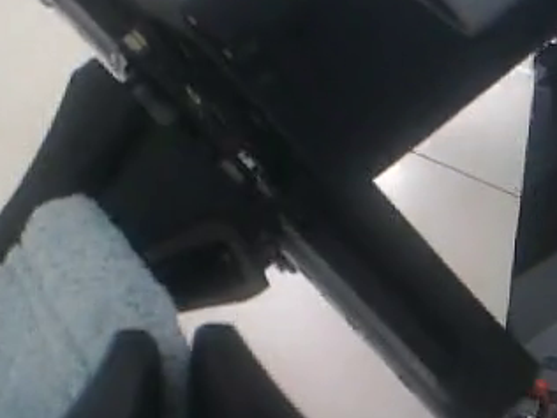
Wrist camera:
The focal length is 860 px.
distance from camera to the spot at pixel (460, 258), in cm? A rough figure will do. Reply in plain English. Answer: Relative to the camera, the spot at pixel (460, 258) sits at a depth of 69 centimeters.
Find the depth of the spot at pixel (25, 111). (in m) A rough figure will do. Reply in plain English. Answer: The spot at pixel (25, 111) has a depth from the camera of 0.68 meters.
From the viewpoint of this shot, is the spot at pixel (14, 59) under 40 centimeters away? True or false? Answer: False
